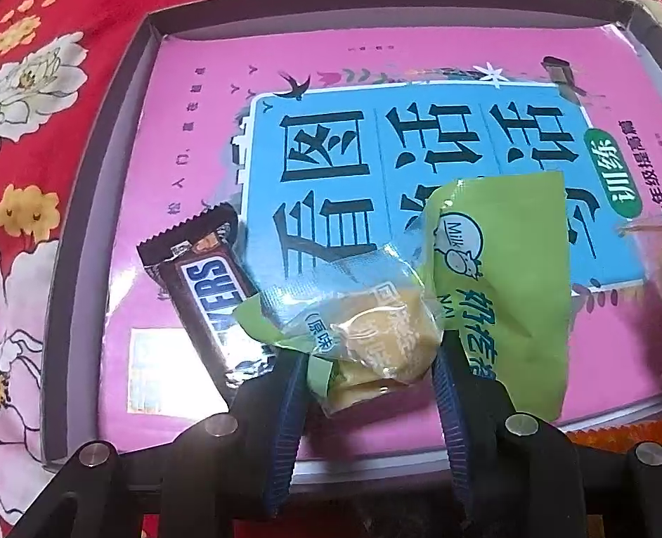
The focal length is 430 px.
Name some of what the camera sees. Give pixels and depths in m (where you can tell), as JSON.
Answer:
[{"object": "grey shallow box", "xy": [98, 178], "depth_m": 0.164}, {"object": "green milk-snack pack", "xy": [497, 270], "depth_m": 0.100}, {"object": "clear-wrapped yellow pastry", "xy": [364, 333]}]

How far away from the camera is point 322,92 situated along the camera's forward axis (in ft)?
0.643

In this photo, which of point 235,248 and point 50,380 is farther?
point 235,248

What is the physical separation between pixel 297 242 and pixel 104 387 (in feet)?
0.312

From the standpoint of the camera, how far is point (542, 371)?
104 mm

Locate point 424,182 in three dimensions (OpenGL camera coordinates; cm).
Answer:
(3.8, 3.5, -17.1)

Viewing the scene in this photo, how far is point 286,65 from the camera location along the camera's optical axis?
0.204m

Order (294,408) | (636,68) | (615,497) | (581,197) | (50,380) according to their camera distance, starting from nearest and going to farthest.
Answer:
(615,497), (294,408), (50,380), (581,197), (636,68)

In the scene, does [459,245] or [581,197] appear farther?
[581,197]

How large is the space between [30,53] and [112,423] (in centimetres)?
25.7

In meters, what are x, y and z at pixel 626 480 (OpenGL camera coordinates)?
(0.053, -0.041, -0.060)

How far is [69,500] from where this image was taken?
0.196ft

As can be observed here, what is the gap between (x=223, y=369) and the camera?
0.131 m

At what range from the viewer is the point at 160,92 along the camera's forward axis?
0.647 ft

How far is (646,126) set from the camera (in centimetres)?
17.3

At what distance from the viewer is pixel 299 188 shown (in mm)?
175

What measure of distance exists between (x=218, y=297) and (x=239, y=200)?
51mm

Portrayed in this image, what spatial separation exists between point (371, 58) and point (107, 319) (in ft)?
0.574
